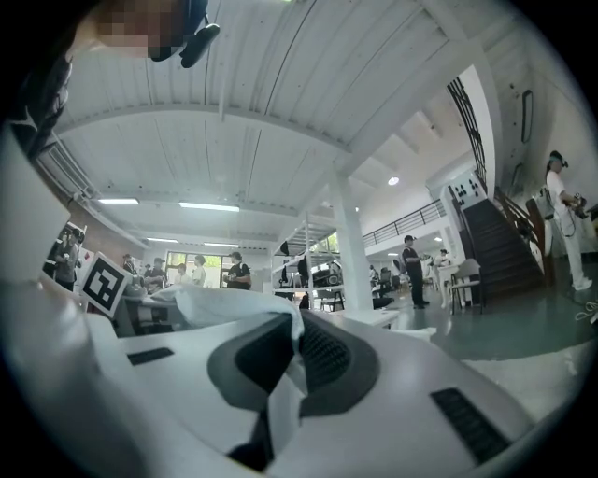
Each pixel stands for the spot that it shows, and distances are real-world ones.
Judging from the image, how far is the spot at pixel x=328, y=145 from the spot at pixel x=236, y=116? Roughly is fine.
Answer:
1.1 m
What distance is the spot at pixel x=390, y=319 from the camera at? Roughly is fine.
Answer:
0.9 m
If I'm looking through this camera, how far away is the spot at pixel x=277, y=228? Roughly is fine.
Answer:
4.4 m
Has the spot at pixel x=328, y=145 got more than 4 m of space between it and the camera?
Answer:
no
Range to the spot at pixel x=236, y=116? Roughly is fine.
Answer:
1.1 m
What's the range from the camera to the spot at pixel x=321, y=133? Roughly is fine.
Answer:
1.6 m
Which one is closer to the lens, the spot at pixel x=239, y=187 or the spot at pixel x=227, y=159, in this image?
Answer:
the spot at pixel x=227, y=159
